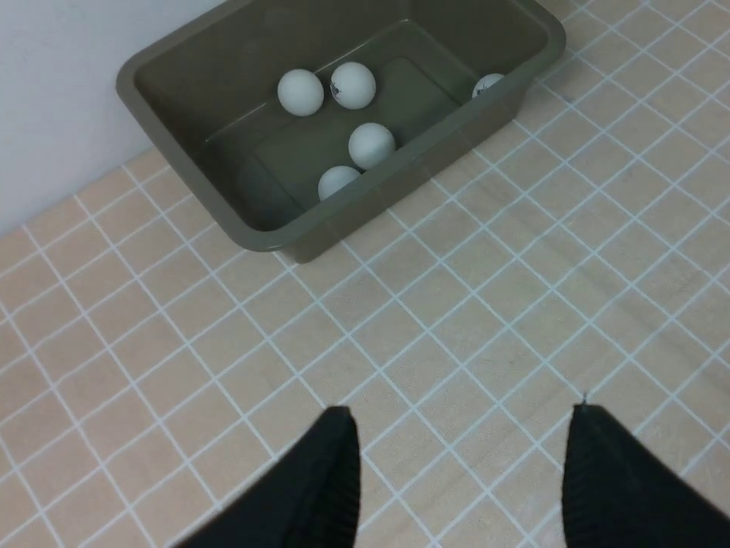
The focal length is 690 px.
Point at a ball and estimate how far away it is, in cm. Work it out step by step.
Pixel: (299, 88)
Opposite edges: (284, 108), (316, 76)
Span in the image = √((316 − 284)² + (108 − 76)²) = 45 px
Real span ≈ 3.9 cm
Distance = focal length × real span ÷ span in the image = 690 × 3.9 ÷ 45 = 59.8 cm
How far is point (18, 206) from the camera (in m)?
0.588
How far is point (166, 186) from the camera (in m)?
0.602
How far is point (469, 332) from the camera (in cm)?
52.2
